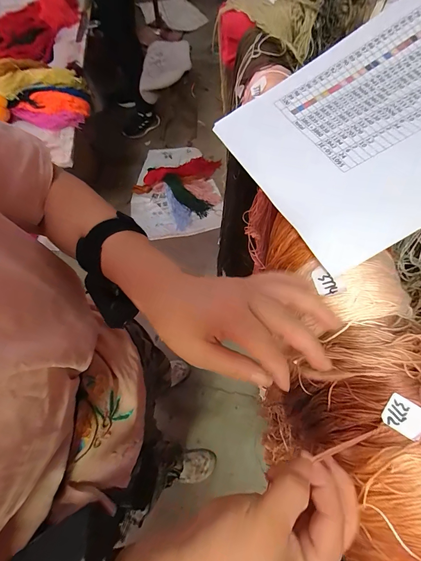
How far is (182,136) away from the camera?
1910mm

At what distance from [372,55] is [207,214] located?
1.29 metres

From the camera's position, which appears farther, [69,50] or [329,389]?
[69,50]

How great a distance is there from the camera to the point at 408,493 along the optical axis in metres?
0.18

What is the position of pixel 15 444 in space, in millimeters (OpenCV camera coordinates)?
(-129, 108, 195)

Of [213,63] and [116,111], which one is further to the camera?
[213,63]

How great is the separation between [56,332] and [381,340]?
25.3 cm

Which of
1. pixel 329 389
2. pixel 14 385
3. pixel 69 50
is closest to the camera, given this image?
pixel 14 385

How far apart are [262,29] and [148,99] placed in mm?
1415

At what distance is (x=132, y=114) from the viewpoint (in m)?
1.86

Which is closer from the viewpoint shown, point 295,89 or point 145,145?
point 295,89

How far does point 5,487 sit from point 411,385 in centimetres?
27.5

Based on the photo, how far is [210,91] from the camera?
2039mm

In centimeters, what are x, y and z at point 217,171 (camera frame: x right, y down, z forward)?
(3.9, -63.3, 171.3)

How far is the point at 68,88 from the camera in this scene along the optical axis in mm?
1022

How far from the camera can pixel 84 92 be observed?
1.05 meters

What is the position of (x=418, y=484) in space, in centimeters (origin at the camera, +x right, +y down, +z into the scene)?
(12.5, 12.3, 17.7)

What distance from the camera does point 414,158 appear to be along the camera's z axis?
0.836 feet

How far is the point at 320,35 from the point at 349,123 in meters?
0.19

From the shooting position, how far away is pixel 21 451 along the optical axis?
19.8 cm

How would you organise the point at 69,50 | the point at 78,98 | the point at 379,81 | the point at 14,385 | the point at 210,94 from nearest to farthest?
the point at 14,385 → the point at 379,81 → the point at 78,98 → the point at 69,50 → the point at 210,94

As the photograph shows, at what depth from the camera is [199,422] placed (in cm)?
110.2
